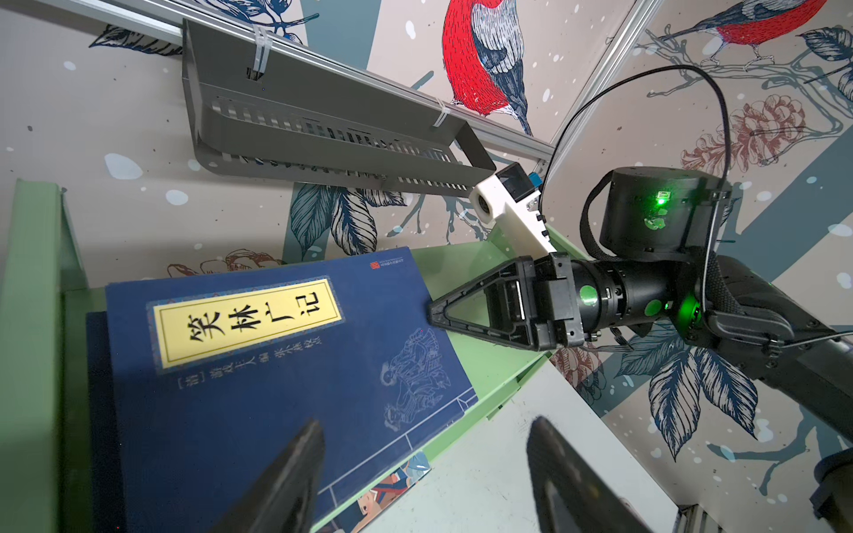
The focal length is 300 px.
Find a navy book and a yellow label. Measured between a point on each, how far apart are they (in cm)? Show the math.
Navy book: at (250, 352), depth ≈ 16.0 cm
Yellow label: at (209, 326), depth ≈ 15.6 cm
Offset across the image ≈ 2.4 cm
Depth offset = 16.0 - 15.6 = 0.4 cm
Distance = sqrt(offset across the image^2 + depth offset^2) = sqrt(2.4^2 + 0.4^2) = 2.4 cm
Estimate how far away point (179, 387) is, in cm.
13.7
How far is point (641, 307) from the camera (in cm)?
24.4
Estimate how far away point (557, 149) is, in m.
0.752
